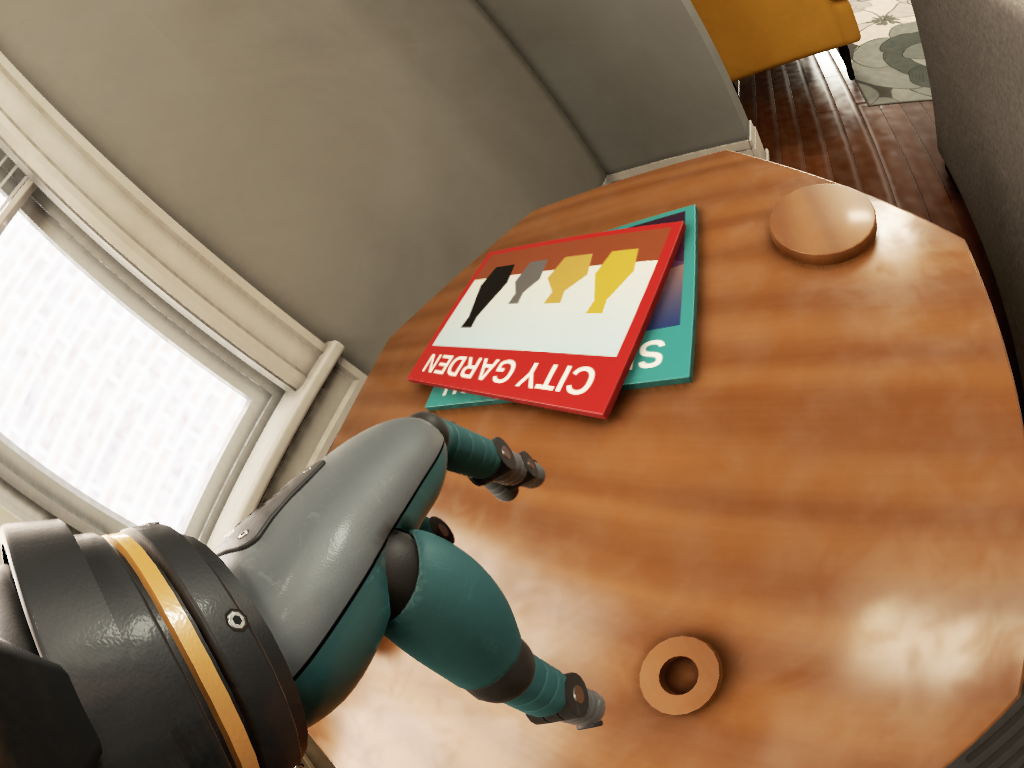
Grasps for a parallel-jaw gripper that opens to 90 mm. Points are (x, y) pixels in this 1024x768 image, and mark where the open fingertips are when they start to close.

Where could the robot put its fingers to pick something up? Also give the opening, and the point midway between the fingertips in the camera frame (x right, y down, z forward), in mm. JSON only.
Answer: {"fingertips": [[680, 731], [684, 617]], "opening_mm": 65, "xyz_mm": [91, 154, 184]}

